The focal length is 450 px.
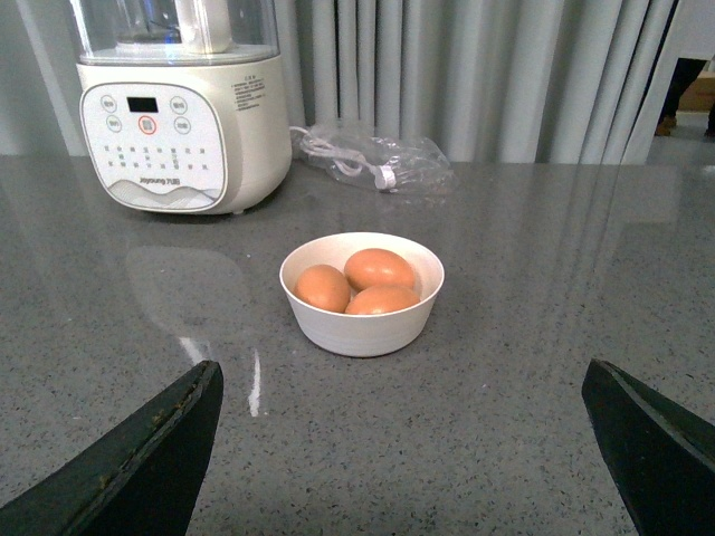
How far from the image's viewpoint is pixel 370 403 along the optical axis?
27.8cm

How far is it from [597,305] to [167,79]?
1.446 ft

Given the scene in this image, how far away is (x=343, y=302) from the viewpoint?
1.050ft

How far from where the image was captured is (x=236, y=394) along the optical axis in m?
0.285

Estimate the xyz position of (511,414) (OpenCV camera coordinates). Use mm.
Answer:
(93, 86, 270)

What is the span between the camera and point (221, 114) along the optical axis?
0.442 m

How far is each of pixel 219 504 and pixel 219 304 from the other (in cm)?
18.5

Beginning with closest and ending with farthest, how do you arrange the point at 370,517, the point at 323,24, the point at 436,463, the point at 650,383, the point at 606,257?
the point at 370,517 < the point at 436,463 < the point at 650,383 < the point at 606,257 < the point at 323,24

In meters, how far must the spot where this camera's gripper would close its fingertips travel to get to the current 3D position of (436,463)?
0.166

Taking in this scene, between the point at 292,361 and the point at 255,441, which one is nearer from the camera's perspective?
the point at 255,441

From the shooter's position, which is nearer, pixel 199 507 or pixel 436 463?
pixel 199 507

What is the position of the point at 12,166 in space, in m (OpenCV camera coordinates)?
(-0.570, -0.176, 0.726)

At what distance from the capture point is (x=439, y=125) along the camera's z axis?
731 millimetres

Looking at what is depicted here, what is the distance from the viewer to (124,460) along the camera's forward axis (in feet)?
0.218

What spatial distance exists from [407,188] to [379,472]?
429 mm

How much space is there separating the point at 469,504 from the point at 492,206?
1.366 ft

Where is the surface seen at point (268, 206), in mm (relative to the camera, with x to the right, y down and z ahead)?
(-114, -86, 566)

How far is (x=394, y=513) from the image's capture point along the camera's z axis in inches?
8.53

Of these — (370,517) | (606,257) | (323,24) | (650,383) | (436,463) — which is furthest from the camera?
(323,24)

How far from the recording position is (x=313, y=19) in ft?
2.055

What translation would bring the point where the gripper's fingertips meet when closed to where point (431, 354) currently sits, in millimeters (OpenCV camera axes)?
(44, 36, 218)

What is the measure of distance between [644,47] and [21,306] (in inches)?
32.19

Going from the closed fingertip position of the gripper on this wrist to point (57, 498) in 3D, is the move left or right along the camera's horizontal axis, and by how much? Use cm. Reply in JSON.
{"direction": "left", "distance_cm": 4.9}

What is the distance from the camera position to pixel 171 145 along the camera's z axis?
1.485ft

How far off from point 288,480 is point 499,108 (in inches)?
25.99

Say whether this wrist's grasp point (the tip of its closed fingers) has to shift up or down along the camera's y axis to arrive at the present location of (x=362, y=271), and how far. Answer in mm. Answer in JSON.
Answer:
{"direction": "up", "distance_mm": 24}

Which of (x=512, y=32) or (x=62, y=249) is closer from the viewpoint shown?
(x=62, y=249)
